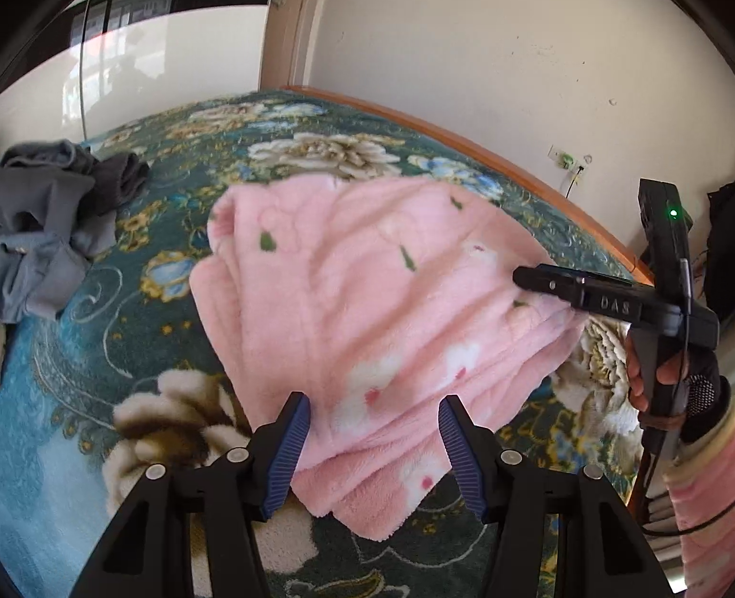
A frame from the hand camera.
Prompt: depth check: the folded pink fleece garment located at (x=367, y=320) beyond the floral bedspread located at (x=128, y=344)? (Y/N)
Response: N

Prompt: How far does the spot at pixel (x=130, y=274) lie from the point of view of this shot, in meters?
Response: 0.236 meters

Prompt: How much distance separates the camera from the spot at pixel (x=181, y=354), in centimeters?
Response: 19.0 centimeters

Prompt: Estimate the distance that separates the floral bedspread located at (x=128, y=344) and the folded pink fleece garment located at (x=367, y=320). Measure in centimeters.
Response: 20.4 centimeters

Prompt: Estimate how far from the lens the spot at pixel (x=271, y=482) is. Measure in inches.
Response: 2.6 inches

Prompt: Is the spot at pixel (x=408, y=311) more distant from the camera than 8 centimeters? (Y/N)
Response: Y

